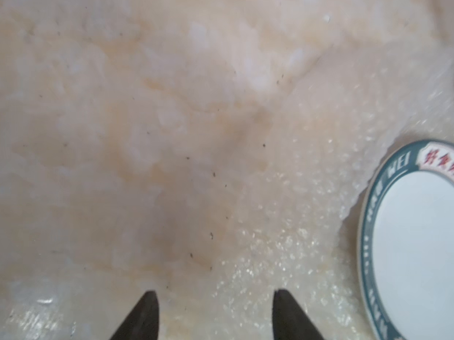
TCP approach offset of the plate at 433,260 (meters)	0.08
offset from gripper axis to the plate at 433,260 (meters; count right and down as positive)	[0.18, 0.07]
